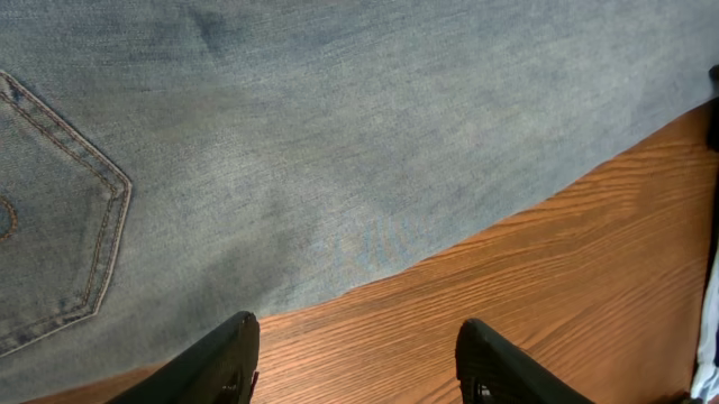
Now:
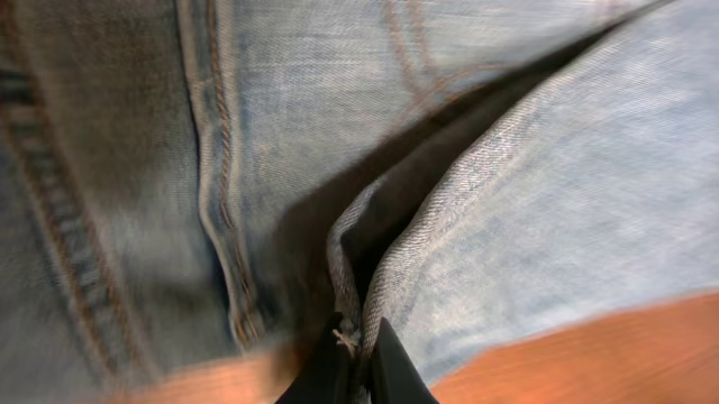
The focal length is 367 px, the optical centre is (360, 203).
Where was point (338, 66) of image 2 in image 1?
out of view
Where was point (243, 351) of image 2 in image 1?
out of view
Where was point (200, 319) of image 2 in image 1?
out of view
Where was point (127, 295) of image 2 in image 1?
out of view
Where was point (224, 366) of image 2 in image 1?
out of view
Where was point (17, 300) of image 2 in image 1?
out of view
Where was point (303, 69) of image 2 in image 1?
out of view
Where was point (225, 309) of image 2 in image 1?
out of view
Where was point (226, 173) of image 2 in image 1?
out of view
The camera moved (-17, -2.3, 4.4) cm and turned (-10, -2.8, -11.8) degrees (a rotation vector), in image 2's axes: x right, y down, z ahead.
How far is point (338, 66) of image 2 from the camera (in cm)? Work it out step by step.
Match in image 1: out of view, so can't triangulate
Depth by eye ≈ 11.0 cm
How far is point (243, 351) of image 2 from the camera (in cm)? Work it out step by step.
Match in image 1: out of view, so can't triangulate
Depth by eye ≈ 13.7 cm
